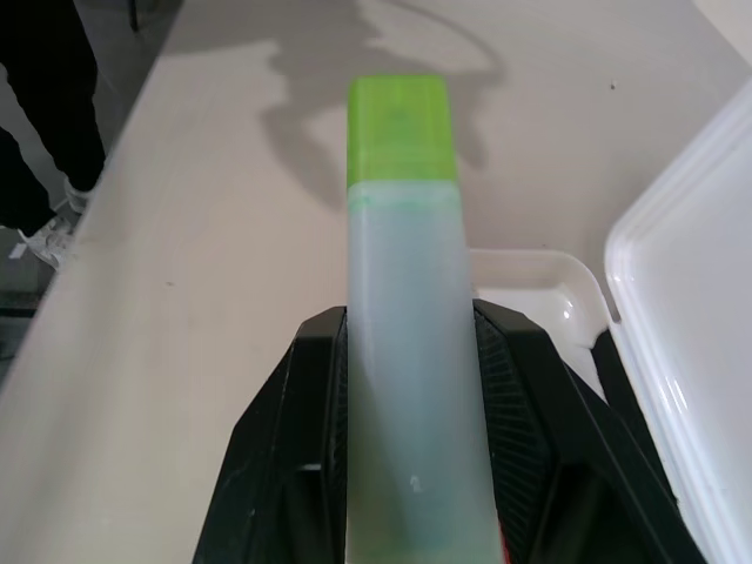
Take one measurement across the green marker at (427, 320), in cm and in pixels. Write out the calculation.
Physical size ≈ 2.4 cm
Opposite edges: (348, 320), (472, 320)
Size in the image = 472 - 348 = 124 px
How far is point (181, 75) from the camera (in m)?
0.259
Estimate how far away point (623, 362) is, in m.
0.165
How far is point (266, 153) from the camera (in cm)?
23.1
